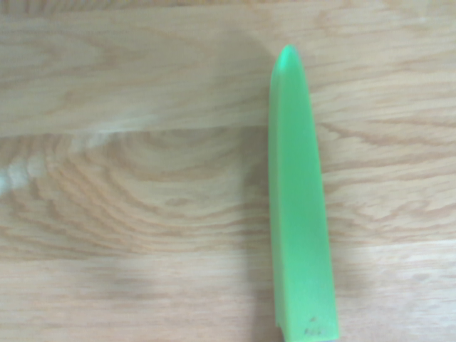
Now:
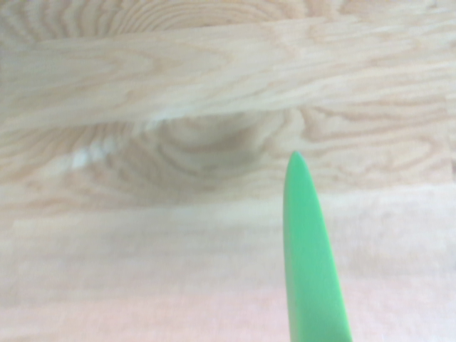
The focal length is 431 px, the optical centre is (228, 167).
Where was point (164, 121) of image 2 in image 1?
[115, 135]
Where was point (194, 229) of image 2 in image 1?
[151, 288]
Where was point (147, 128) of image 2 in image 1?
[90, 144]
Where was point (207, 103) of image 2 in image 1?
[176, 113]
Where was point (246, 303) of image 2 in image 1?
out of view
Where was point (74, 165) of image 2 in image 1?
out of view
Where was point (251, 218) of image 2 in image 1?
[231, 275]
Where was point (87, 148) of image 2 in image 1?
[6, 169]
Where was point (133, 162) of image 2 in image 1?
[69, 190]
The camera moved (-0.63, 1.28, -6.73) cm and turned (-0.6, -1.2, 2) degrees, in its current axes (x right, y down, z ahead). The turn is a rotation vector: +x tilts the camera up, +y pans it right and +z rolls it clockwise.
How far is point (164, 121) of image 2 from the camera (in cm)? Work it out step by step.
Match in image 1: (115, 135)
Lens distortion: small
Without the rotation = (115, 135) rotated by (0.6, 1.2, -2) degrees = (123, 134)
Shift in x = 123 − 164 = -41 px
Pixels from centre = 123 − 228 = -105 px
Depth = (focal length × move right − pixels from centre × move ahead) ÷ shift = (431 × (-0.63) − (-105) × (-6.73)) ÷ (-41) = (-271.53 − 706.65) ÷ (-41) = -978.18 ÷ (-41) = 23.9 cm
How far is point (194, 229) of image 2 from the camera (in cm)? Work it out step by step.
Match in image 1: (151, 288)
Lens distortion: small
Without the rotation = (151, 288) rotated by (0.6, 1.2, -2) degrees = (165, 285)
Shift in y = 285 − 229 = 56 px
Pixels from centre = 285 − 167 = 118 px
Depth = (focal length × move down − pixels from centre × move ahead) ÷ shift = (431 × 1.28 − 118 × (-6.73)) ÷ 56 = (551.68 − (-794.14)) ÷ 56 = 1345.82 ÷ 56 = 24.0 cm
